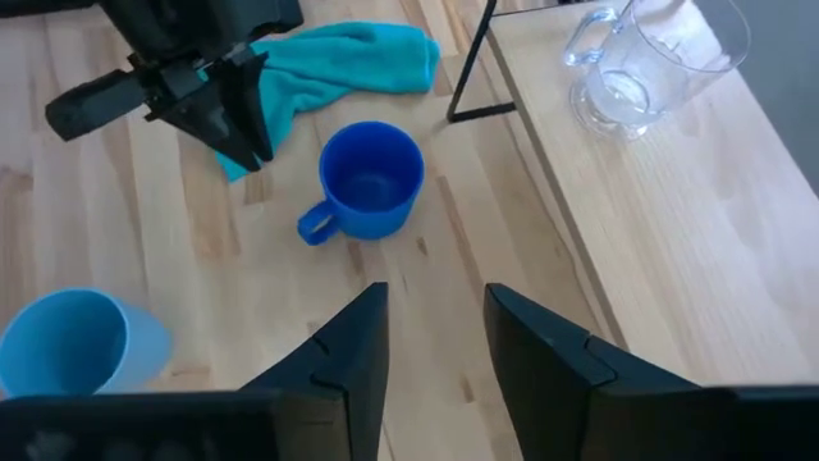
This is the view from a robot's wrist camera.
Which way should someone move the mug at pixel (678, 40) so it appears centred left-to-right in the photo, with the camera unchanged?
left
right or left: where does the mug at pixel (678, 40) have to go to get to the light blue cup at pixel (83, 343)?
left
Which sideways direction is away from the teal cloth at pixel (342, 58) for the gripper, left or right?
right
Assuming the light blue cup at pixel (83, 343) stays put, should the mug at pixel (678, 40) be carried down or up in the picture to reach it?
down
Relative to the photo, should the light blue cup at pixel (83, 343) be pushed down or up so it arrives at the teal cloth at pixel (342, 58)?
up
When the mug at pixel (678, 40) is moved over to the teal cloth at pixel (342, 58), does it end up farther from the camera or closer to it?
farther
